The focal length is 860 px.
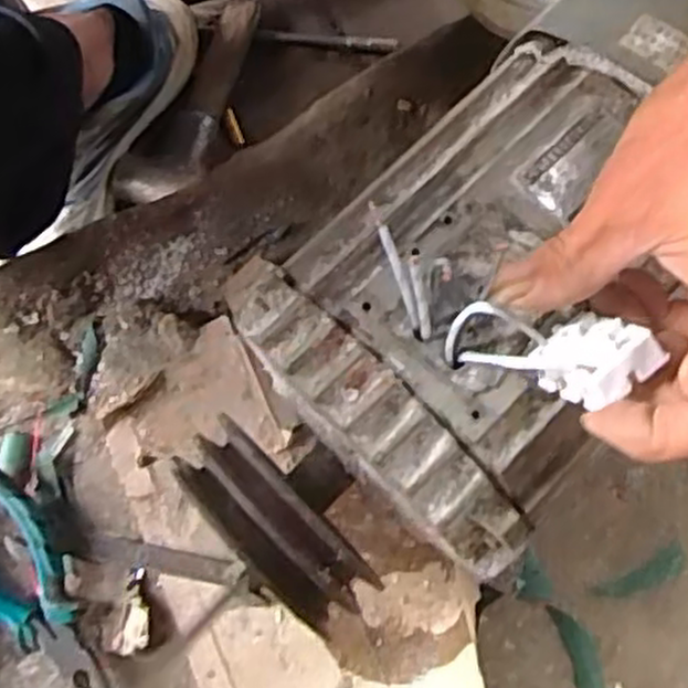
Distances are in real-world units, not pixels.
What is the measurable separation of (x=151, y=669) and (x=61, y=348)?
0.187m

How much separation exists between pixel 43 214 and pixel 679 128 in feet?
1.459

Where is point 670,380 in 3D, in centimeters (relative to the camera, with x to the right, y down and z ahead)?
(11.5, 1.2, 30.3)

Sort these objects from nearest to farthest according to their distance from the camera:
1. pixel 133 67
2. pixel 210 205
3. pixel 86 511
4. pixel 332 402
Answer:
pixel 332 402 < pixel 86 511 < pixel 210 205 < pixel 133 67

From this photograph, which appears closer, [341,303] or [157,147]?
[341,303]

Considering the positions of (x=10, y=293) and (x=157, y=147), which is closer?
(x=10, y=293)

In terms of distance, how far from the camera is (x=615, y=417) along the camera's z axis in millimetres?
285

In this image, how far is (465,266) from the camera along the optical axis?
13.47 inches

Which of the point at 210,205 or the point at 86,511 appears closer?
the point at 86,511

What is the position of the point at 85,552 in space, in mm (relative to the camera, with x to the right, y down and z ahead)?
(-143, 114, 493)

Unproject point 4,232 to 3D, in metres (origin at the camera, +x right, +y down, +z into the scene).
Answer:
(-0.219, -0.073, 0.554)

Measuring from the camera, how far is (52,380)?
51.5 centimetres

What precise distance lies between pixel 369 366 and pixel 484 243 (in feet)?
0.224

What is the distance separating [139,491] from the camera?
497 mm

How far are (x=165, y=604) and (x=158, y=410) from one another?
0.345 ft

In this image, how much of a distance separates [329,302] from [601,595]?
24.9 cm

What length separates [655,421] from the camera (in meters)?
0.274

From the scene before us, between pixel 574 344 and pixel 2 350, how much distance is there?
13.79 inches

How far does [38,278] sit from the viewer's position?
0.531 m

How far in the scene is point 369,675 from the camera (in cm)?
47.5

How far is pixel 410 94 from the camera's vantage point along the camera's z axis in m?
0.561

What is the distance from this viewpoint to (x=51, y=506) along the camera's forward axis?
1.626 ft

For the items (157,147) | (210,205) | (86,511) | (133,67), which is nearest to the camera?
(86,511)
